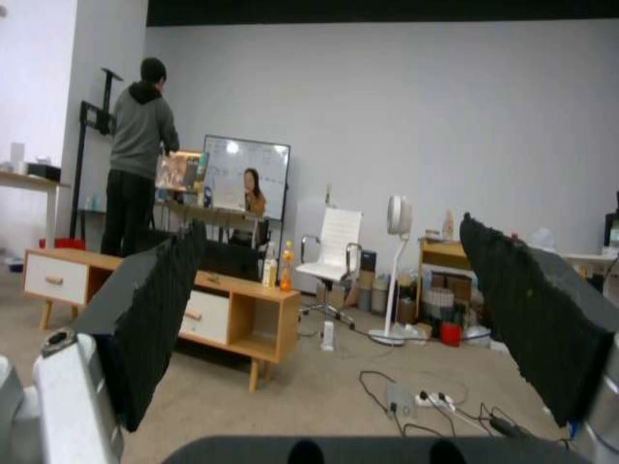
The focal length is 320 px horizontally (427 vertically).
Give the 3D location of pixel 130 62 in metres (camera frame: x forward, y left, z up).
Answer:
(4.334, 2.513, 1.765)

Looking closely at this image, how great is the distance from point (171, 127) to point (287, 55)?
276.4cm

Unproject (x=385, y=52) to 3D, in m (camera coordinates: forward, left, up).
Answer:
(4.593, -1.088, 1.967)

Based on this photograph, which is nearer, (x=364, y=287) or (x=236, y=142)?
(x=364, y=287)

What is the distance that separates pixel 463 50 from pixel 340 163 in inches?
80.84

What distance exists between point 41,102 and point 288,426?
4062 millimetres

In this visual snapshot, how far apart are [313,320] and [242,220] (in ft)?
3.397

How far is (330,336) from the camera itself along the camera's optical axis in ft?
7.893

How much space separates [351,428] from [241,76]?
15.368 feet

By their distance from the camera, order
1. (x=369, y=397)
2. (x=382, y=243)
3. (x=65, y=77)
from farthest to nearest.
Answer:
(x=382, y=243) → (x=65, y=77) → (x=369, y=397)

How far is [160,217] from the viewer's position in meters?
3.894

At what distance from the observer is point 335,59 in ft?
15.631

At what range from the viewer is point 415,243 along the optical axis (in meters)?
4.409

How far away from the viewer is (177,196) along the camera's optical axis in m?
3.295

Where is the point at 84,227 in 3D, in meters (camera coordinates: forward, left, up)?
(3.588, 2.610, 0.037)

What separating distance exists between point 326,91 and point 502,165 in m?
2.578

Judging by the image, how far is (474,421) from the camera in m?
1.635

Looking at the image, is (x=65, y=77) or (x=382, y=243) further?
(x=382, y=243)

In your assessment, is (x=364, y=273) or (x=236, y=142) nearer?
(x=364, y=273)

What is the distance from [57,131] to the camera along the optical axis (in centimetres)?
349.6

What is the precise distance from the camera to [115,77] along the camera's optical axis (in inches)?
158.21

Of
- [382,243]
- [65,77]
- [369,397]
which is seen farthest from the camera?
[382,243]

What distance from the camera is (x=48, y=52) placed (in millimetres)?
3522
